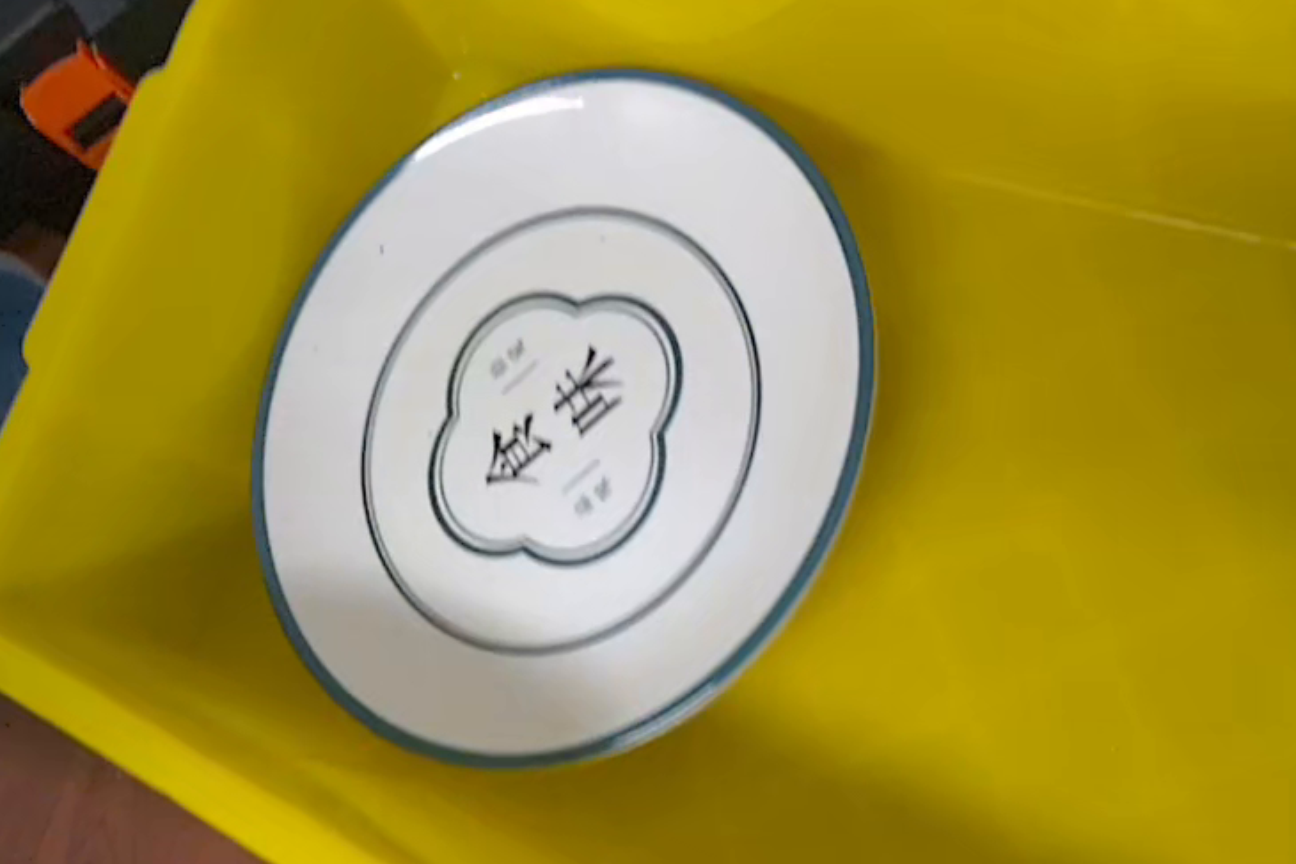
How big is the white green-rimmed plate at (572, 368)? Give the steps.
Actual size ~ 19.7 cm
Edges: (428, 751), (702, 87)
Size in the image = sqrt((702 - 428)**2 + (751 - 87)**2) = 718 px
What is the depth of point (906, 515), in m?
0.333
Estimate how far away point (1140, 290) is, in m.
0.322
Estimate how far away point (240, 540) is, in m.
0.406
